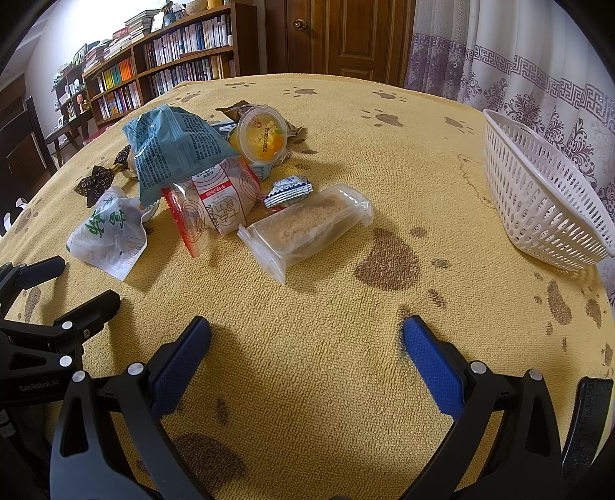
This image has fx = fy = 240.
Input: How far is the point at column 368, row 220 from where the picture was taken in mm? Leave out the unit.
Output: 148
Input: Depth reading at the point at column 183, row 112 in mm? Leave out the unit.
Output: 147
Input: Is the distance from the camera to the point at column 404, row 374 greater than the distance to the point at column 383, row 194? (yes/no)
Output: no
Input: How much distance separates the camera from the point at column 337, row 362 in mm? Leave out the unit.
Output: 101
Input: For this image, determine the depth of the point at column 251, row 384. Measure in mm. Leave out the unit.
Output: 95
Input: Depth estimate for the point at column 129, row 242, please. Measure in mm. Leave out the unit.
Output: 129
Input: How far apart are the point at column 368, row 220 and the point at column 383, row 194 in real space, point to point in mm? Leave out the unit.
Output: 39
